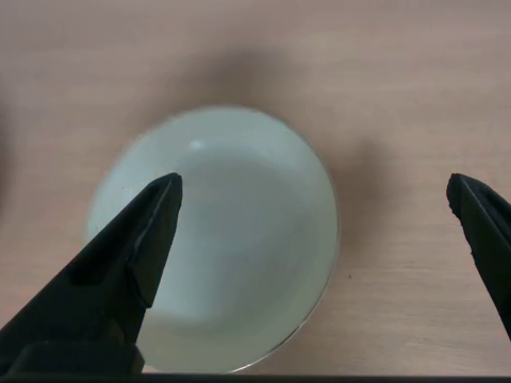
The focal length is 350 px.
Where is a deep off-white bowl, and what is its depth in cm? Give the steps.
Position in the image: (253, 251)
Endpoints: (167, 122), (275, 348)
Size in the image = sqrt((275 - 167)**2 + (348 - 122)**2) = 250 px
Physical size ~ 15.6 cm
Depth = focal length * physical size / size in the image = 350 * 15.6 / 250 = 21.8 cm
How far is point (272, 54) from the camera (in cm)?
27.6
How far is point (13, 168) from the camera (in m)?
0.28
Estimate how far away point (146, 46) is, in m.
0.31
